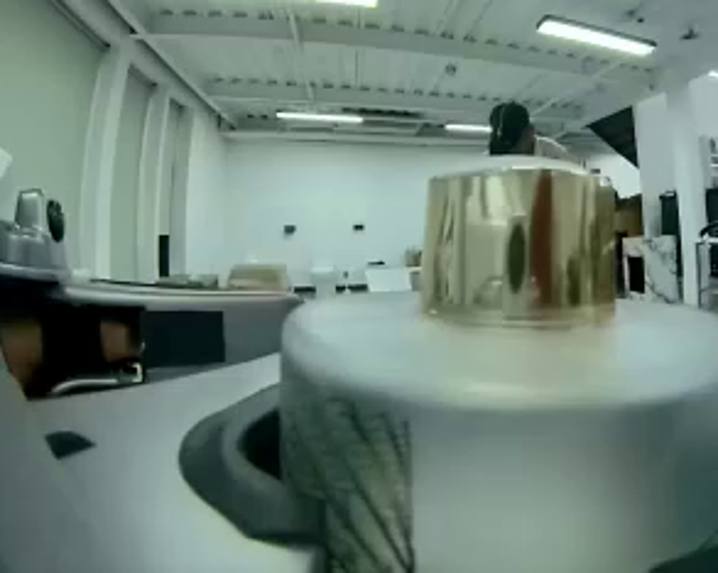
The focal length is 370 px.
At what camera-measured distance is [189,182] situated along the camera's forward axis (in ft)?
15.61

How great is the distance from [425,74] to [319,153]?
2.02m

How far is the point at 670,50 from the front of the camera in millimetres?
2162

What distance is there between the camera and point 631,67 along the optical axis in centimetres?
268.7

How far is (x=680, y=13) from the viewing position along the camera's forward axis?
1.59 metres

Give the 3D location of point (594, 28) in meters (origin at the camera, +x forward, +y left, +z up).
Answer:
(1.790, -1.538, 1.785)

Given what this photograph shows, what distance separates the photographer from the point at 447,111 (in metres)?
4.23

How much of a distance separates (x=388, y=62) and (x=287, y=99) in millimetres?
1453

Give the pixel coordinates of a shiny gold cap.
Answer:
(523, 243)

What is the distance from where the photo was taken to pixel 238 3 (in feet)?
8.35

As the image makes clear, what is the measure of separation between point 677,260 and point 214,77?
556.9cm

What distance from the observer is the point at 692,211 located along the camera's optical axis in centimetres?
258.6

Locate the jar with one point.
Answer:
(523, 395)

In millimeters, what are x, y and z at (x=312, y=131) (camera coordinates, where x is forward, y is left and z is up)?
(5057, 737, 2063)

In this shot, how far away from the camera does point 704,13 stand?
147.6cm
